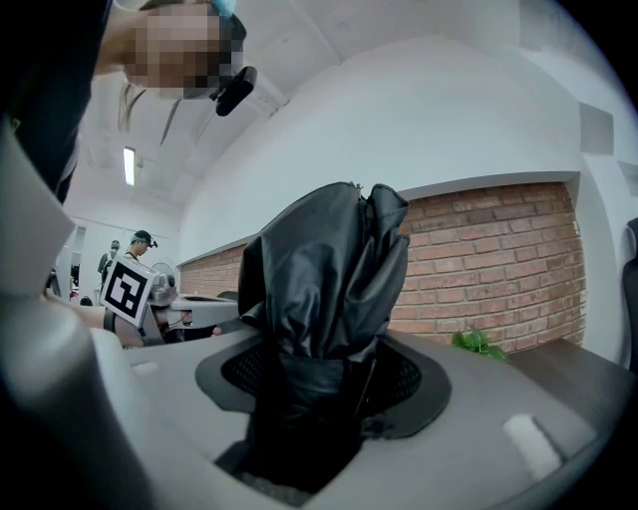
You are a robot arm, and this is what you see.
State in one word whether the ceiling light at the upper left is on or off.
On

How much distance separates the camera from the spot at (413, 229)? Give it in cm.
approximately 56.2 centimeters

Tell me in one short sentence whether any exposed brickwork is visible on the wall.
Yes, part of the wall is exposed brick.

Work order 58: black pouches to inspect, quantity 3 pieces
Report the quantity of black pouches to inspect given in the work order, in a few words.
3 pieces

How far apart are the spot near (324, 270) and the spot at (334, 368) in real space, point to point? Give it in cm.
approximately 5.9 centimeters

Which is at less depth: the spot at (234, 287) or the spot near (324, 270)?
the spot near (324, 270)

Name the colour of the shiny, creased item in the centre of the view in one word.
Black

